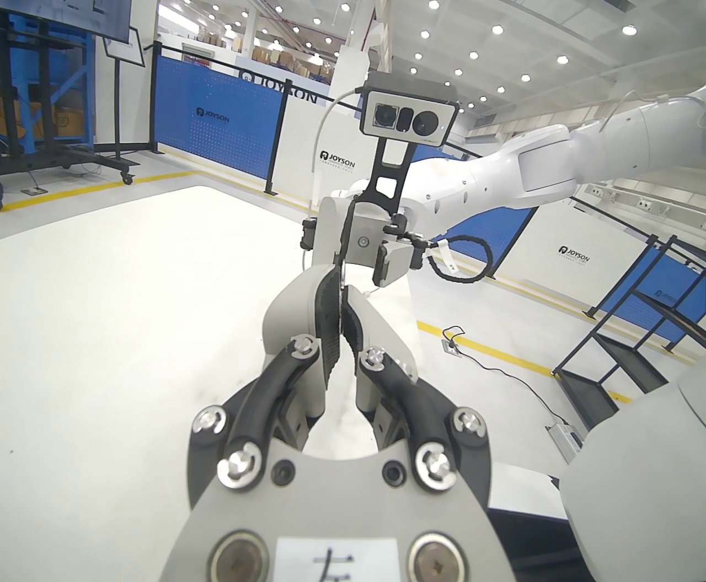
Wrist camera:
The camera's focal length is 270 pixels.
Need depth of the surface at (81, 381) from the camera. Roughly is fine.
0.21m
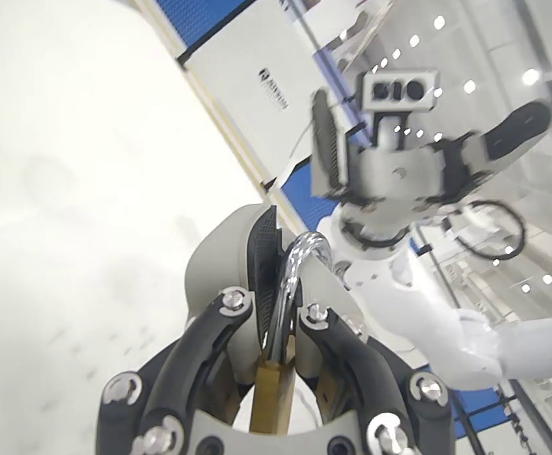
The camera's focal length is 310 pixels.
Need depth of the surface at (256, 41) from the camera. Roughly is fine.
2.92m
